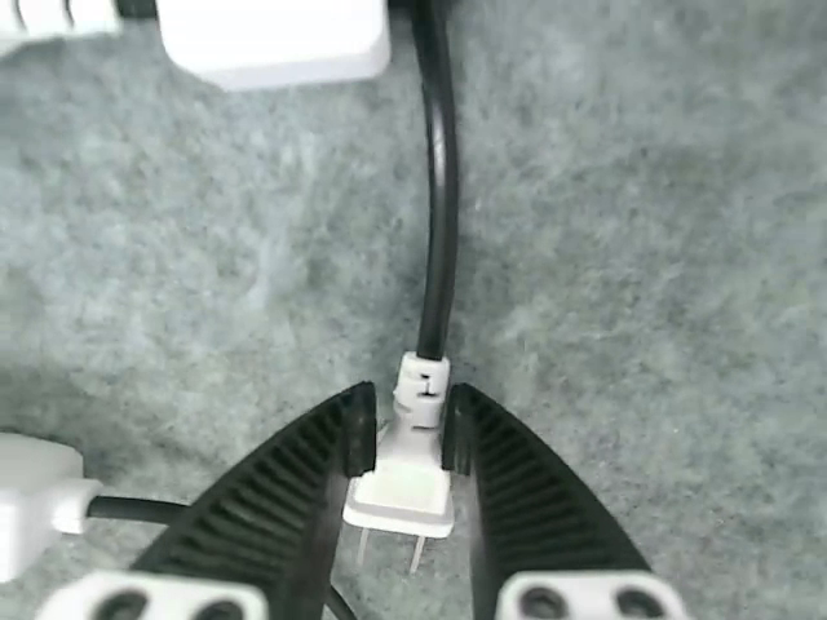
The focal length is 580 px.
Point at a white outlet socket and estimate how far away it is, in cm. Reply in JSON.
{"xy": [273, 36], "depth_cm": 8.0}
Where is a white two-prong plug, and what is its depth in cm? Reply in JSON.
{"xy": [403, 474], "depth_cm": 12.2}
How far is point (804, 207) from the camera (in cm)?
11.1
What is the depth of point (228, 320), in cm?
12.0
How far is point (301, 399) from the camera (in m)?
0.126
